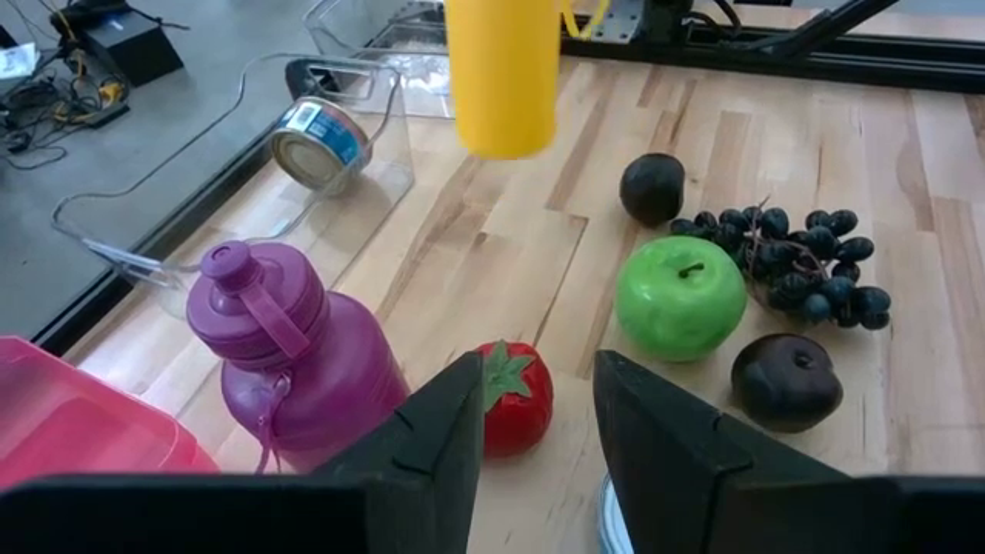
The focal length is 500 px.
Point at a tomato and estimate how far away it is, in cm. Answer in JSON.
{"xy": [517, 399], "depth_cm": 27.4}
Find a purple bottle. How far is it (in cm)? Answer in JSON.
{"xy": [313, 377], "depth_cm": 19.6}
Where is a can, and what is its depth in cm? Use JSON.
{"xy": [319, 140], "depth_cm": 43.2}
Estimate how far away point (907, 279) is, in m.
0.369
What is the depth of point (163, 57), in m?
2.727
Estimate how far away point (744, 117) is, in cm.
51.6
